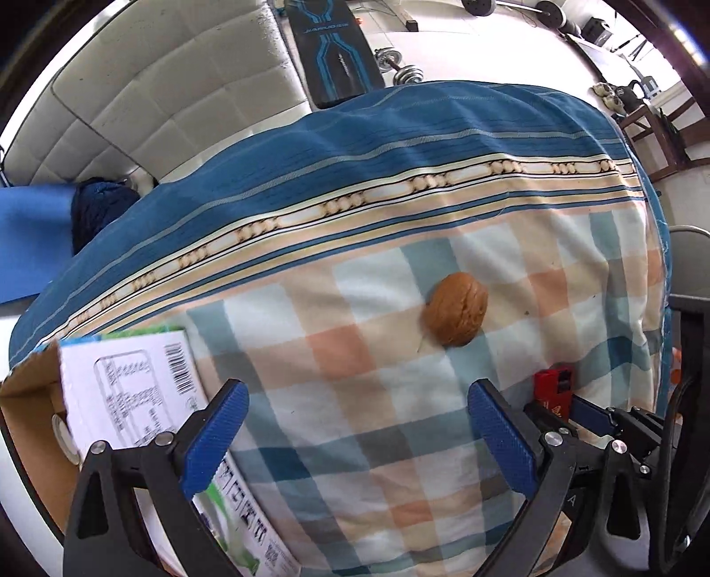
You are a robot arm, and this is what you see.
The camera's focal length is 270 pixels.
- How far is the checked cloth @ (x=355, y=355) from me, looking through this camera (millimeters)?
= 143
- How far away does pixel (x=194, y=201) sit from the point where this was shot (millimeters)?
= 141
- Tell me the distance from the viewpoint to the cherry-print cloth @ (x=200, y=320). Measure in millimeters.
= Not in view
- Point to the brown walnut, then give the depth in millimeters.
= (x=455, y=309), 133 mm
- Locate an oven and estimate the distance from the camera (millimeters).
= Not visible
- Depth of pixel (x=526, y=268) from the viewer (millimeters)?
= 134
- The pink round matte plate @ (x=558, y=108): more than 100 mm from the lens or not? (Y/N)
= No pink round matte plate visible
